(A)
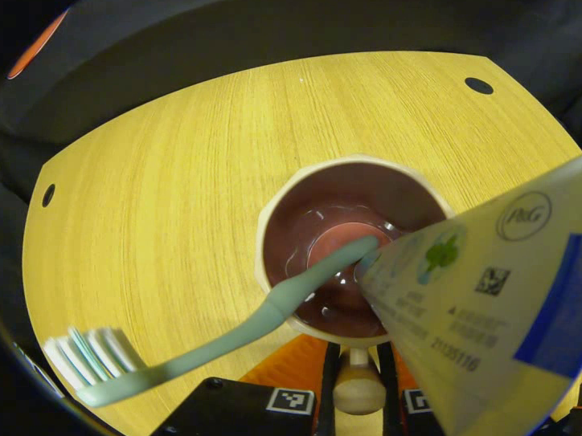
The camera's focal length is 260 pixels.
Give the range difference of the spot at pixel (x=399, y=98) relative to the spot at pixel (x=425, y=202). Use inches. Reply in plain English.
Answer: About 8.2 inches further away.
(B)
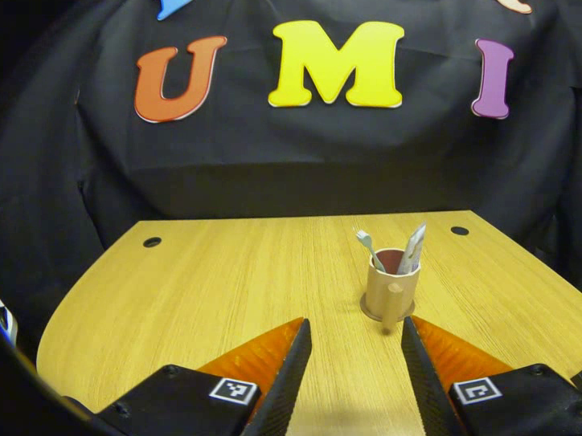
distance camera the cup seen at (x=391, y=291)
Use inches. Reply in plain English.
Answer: About 11.2 inches from the camera.
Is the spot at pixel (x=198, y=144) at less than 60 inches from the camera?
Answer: Yep
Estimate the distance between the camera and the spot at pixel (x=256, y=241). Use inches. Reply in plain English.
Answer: Approximately 23.9 inches.
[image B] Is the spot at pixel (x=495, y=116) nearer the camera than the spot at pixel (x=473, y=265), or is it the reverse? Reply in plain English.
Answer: I'd say the spot at pixel (x=473, y=265).
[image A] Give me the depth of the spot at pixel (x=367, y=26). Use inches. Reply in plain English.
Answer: Maybe 11.9 inches.
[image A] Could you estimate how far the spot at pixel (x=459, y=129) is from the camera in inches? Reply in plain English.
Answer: About 10.9 inches from the camera.
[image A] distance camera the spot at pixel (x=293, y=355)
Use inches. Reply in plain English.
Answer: 3.9 inches from the camera.
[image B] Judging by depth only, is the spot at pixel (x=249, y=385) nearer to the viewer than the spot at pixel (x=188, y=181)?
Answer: Yep
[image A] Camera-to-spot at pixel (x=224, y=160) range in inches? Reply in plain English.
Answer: 12.5 inches or so.
